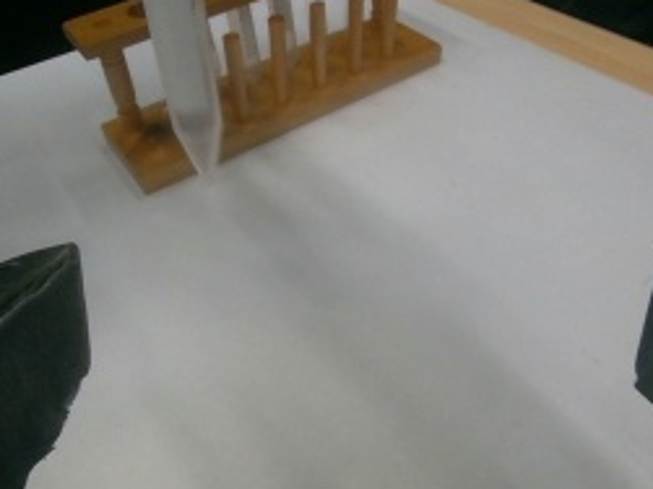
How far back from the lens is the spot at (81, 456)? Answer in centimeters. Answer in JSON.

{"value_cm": 22.7}

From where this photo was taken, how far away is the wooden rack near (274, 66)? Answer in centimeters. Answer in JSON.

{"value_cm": 34.9}

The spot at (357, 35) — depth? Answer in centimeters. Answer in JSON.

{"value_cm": 37.0}

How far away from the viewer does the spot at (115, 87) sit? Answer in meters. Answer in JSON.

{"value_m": 0.331}

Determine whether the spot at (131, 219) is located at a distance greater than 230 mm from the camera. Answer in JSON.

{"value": true}

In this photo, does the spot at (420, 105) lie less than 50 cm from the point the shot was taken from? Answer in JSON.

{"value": true}

